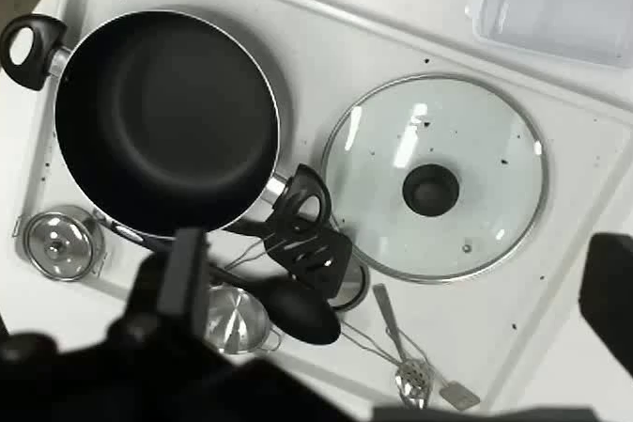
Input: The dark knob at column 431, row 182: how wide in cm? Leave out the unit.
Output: 6.0
